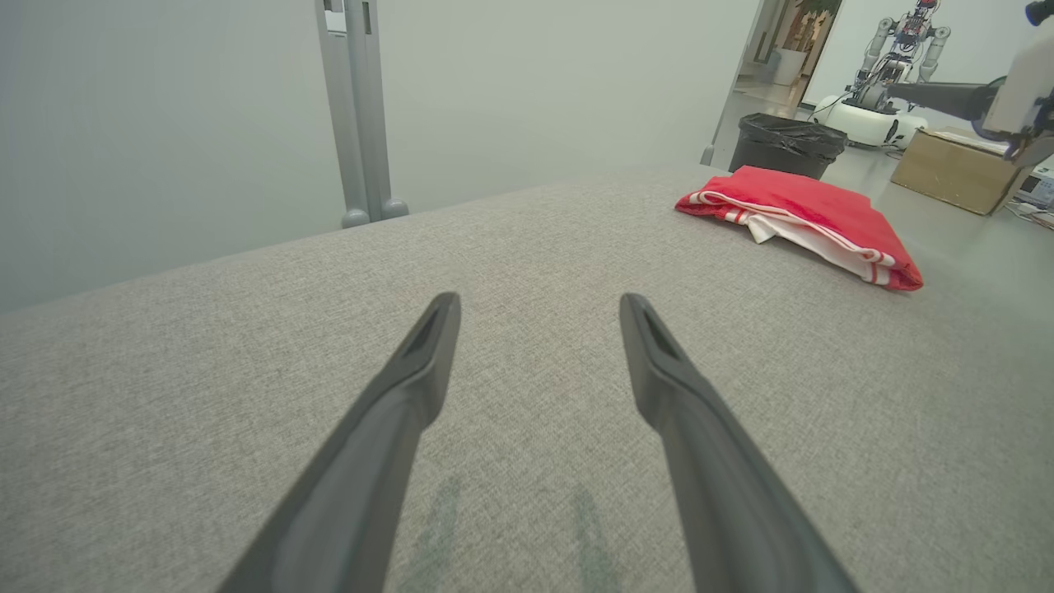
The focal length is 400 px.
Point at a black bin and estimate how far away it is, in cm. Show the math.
Pixel: (785, 145)
Opposite edges: (738, 141), (843, 151)
Span in the image = sqrt((843 - 738)^2 + (151 - 141)^2) = 105 px
True span: about 27.4 cm
Depth = focal length * true span / span in the image = 400 * 27.4 / 105 = 104.4 cm
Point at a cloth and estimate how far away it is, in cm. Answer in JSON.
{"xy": [785, 204], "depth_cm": 36.0}
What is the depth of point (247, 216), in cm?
50.9
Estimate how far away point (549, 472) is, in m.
0.15
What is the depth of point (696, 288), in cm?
26.6
